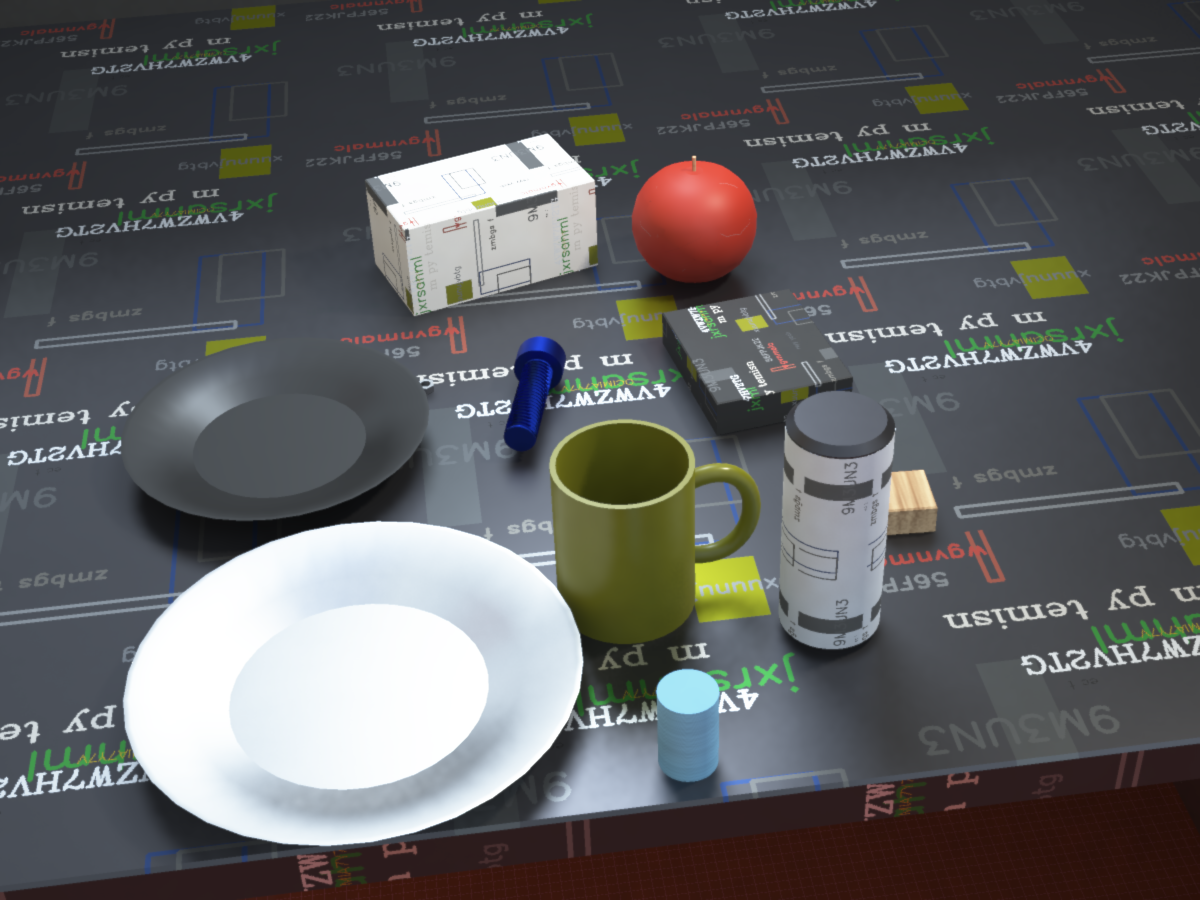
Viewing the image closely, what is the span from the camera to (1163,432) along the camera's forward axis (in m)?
1.075

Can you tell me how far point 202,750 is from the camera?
2.889ft

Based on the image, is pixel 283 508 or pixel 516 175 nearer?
pixel 283 508

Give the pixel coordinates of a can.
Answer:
[834,518]

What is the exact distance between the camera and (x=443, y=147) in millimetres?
1394

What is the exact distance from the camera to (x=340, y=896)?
176.1 centimetres

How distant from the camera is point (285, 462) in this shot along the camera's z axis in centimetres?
107.4

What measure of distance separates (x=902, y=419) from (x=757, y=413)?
9.0 centimetres

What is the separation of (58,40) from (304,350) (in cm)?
59.6

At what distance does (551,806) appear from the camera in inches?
33.78

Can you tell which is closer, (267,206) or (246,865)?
(246,865)

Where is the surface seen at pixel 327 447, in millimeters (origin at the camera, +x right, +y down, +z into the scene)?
(-164, -2, 1084)

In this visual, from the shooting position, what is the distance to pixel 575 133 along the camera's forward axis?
1.405m

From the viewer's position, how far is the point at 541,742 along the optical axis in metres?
0.864

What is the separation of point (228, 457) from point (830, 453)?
0.401 metres

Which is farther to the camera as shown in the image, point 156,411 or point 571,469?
point 156,411

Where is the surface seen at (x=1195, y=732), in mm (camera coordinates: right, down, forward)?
(292, 139, 882)

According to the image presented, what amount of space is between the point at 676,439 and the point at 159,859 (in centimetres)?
32.8

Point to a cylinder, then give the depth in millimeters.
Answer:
(688, 725), 844 millimeters
